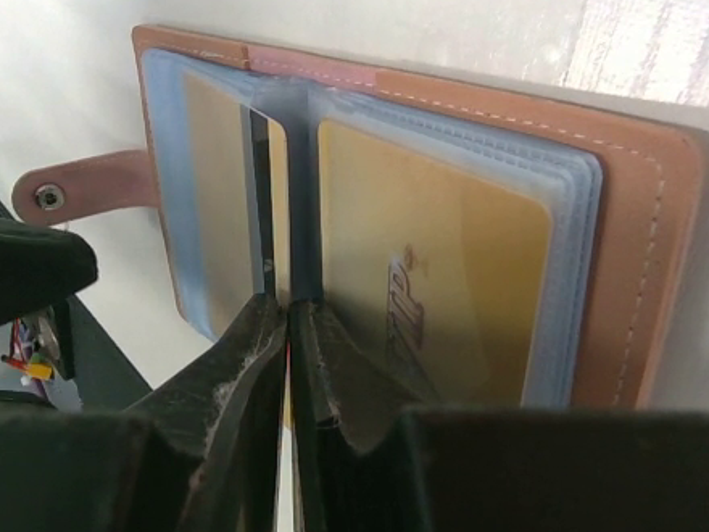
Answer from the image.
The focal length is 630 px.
Quick one: depth of the spot at (239, 445), in mm? No need to be exact.
About 65mm.
Work out how far the spot at (120, 347) is from the spot at (373, 429). Report lengths in mm. No need to be exact.
About 265mm.
What's the distance between the spot at (239, 445) and the spot at (555, 100), in mm? No need to be exact.
About 68mm.
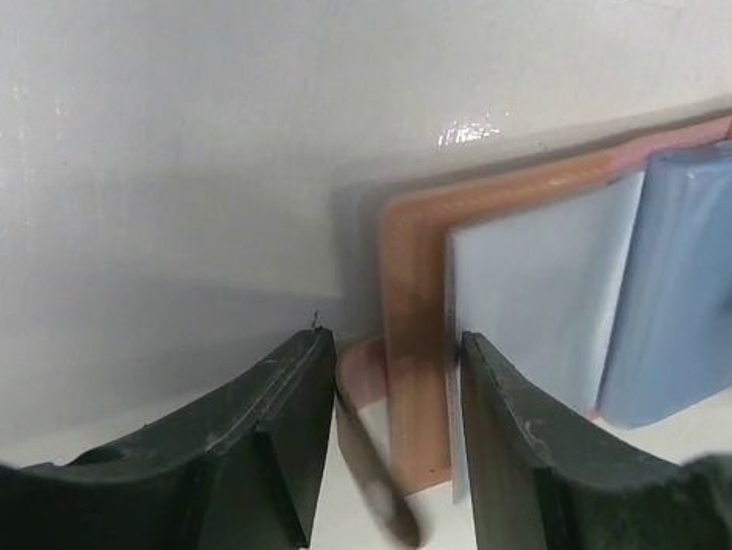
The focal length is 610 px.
Quick one: depth of the spot at (679, 385), in mm? No need to be exact.
About 192mm.
Work out how far the spot at (533, 167) is from the spot at (464, 135). Report lengths in mm. No need to be exact.
About 20mm.
What's the distance between the spot at (573, 36) and the spot at (0, 435), in mm? No need to be exact.
About 152mm.
